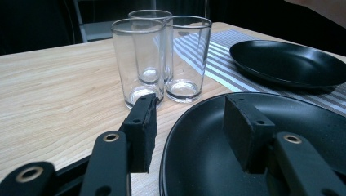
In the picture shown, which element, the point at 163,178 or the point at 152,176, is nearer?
the point at 163,178

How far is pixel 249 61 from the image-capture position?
1.224ft

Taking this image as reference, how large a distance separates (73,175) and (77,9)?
180.5 cm

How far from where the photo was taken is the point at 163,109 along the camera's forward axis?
25.3 centimetres

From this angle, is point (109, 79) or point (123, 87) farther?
point (109, 79)

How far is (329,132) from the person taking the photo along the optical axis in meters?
0.188

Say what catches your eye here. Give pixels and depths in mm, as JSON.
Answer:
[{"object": "wooden table", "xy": [52, 94], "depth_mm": 276}, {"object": "grey striped mat", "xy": [220, 61], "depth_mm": 390}]

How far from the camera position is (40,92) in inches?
11.02

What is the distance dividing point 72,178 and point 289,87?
1.126 feet

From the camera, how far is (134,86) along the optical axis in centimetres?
22.3

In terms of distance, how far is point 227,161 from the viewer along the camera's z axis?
0.564 feet

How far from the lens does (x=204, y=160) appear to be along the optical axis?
0.549 feet

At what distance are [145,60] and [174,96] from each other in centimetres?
8.0

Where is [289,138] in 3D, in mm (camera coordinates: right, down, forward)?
(45, 15, 68)

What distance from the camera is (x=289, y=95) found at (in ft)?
0.946

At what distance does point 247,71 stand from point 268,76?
0.041 meters

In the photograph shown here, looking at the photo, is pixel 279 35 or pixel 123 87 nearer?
pixel 123 87

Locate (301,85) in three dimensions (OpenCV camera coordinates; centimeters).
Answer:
(19.5, -2.0, 26.8)
